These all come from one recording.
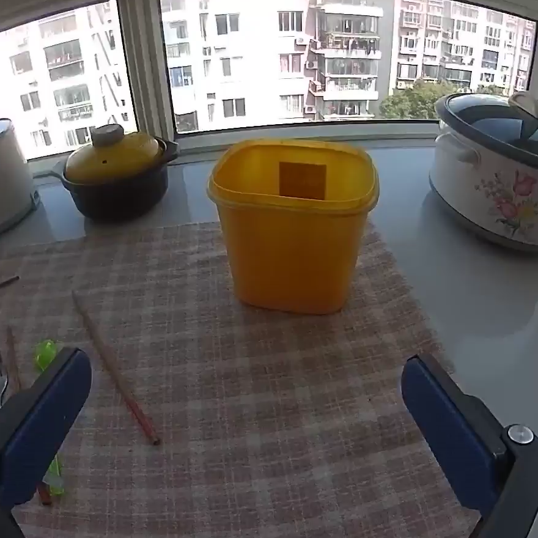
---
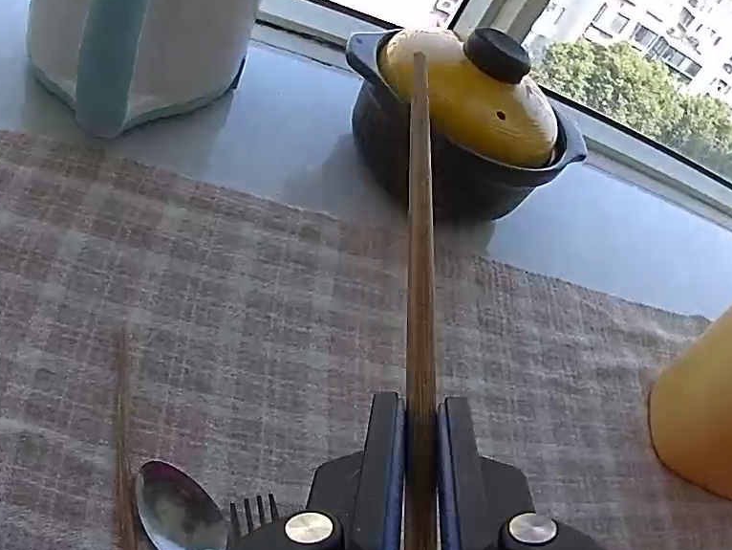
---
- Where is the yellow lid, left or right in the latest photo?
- Right
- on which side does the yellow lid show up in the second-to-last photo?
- Left
